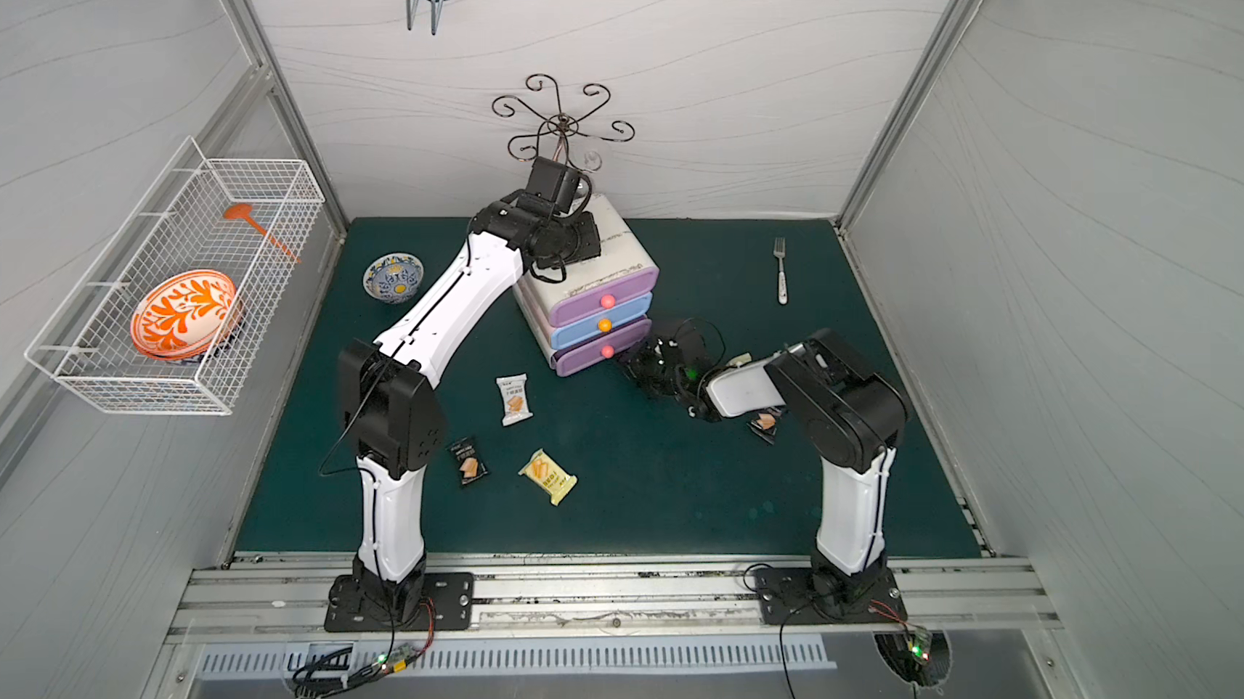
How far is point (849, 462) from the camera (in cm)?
52.7
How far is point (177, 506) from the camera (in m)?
0.741
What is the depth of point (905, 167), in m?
1.073
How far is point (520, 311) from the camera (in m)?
1.045
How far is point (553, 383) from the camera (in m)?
0.964
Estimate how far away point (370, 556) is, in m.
0.622
